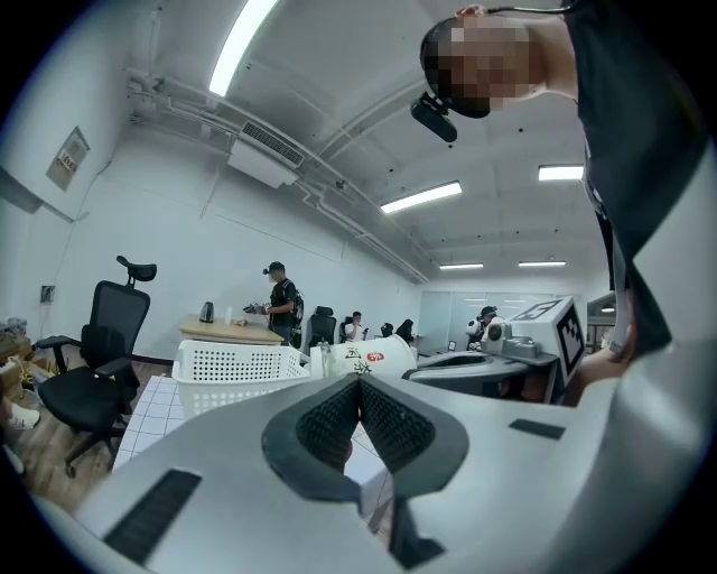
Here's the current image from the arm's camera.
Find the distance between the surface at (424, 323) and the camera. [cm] 571.0 cm
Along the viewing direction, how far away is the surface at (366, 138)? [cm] 210.1 cm
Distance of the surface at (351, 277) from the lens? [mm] 3882 mm
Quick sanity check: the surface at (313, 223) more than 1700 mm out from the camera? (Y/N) Y
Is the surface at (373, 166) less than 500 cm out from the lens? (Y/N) Y
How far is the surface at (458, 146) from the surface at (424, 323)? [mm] 5190 mm
